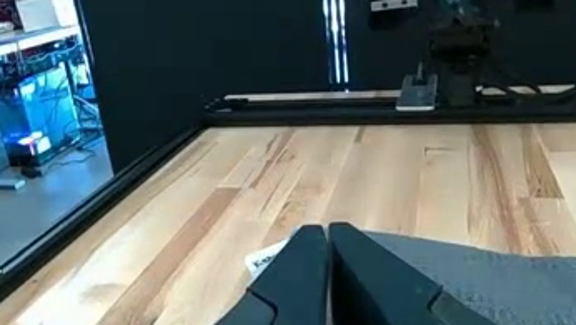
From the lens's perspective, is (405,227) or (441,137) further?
(441,137)

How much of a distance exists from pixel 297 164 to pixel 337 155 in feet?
0.16

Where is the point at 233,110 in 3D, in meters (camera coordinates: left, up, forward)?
(0.083, 0.079, 0.828)

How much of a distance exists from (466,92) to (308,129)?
21.4 centimetres

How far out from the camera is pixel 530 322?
29.9 centimetres

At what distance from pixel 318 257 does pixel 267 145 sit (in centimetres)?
59.8

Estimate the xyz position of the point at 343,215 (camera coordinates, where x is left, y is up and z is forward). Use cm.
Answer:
(-5.0, -4.8, 49.0)

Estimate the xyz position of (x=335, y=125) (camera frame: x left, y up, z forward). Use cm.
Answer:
(-6.5, 5.1, 74.5)

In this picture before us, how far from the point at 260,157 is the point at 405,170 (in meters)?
0.17

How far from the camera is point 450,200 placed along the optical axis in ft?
1.64

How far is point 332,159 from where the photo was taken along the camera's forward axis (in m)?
0.63

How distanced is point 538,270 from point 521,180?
20.0 centimetres

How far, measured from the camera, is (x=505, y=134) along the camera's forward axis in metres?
0.65

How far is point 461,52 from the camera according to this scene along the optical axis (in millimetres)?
683

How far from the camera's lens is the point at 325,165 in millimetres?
606

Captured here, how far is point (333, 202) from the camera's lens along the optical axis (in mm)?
517

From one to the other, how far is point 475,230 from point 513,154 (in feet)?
0.60

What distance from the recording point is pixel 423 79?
776 millimetres

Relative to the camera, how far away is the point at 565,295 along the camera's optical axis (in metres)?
0.32
